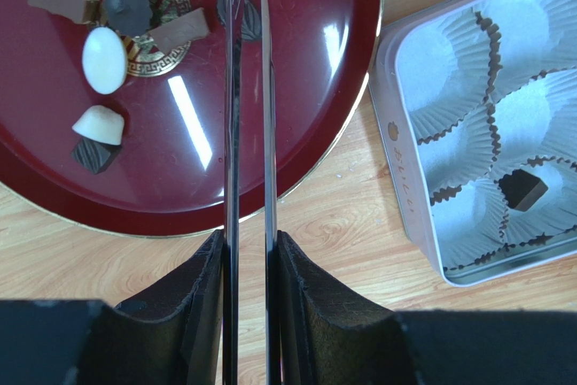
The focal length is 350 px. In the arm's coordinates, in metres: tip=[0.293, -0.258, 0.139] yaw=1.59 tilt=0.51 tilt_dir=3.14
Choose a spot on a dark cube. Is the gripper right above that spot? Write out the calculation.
Dark cube: at (94, 154)
Spot straight below the gripper: (250, 162)
Error right in the picture ≈ -0.111 m
Error up in the picture ≈ 0.009 m
Picture right, in the arm's axes = (cos(yaw), sin(yaw)) = (cos(1.59), sin(1.59)) = (-0.019, 1.000)
Picture up, in the arm's axes = (-sin(yaw), cos(yaw)) = (-1.000, -0.019)
Move = error right × picture right + error up × picture up = -0.111 × (-0.019, 1.000) + 0.009 × (-1.000, -0.019) = (-0.007, -0.111) m
Goal = tip + move = (0.293, -0.258) + (-0.007, -0.111) = (0.286, -0.369) m
Distance to move = √((-0.007)² + (-0.111)²) = 0.111 m
Lined up (within 0.02 m)? 0.111 ≥ 0.02, so no
